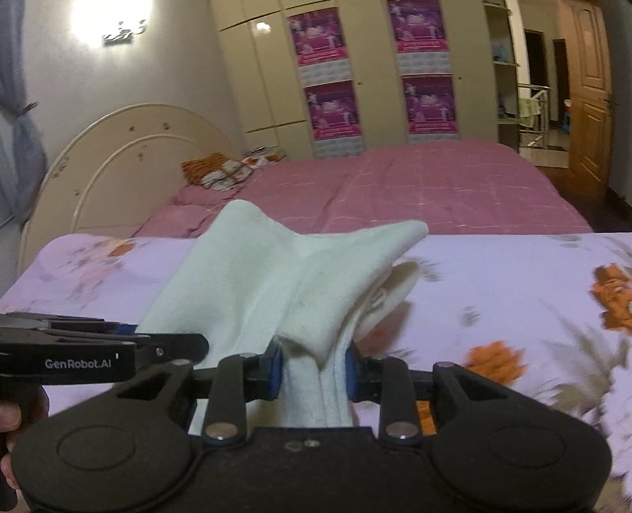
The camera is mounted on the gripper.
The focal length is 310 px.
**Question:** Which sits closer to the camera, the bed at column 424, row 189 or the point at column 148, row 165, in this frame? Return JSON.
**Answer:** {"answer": "bed at column 424, row 189"}

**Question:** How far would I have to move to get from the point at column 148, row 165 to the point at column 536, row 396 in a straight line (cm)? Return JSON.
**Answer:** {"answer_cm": 174.2}

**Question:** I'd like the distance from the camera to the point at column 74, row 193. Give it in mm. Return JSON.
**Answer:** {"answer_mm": 993}

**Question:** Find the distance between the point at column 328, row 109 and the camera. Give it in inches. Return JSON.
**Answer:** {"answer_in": 85.7}

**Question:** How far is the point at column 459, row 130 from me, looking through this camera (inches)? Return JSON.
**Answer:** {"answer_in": 80.0}

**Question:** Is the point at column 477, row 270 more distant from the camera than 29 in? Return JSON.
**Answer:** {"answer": false}

